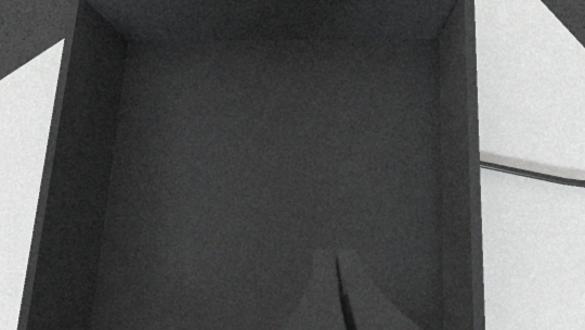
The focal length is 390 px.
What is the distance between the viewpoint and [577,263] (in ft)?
0.620

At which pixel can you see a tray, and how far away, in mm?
(254, 168), 216 mm

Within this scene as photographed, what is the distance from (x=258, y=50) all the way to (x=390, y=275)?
14.5 cm

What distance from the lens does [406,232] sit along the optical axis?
19.9cm

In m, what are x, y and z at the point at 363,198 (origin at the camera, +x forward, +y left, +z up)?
(0.205, -0.038, -0.018)

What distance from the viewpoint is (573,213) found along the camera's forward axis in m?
0.194

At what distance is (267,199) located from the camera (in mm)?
212

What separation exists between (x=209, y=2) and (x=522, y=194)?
7.35 inches

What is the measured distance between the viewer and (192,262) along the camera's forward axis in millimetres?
210

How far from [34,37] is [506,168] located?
29.1 cm

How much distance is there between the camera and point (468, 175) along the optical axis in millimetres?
158

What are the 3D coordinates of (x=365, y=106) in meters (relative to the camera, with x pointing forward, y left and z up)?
(0.215, -0.041, 0.032)

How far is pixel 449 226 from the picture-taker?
185mm

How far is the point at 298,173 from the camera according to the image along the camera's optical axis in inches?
8.36

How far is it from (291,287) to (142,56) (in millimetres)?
160
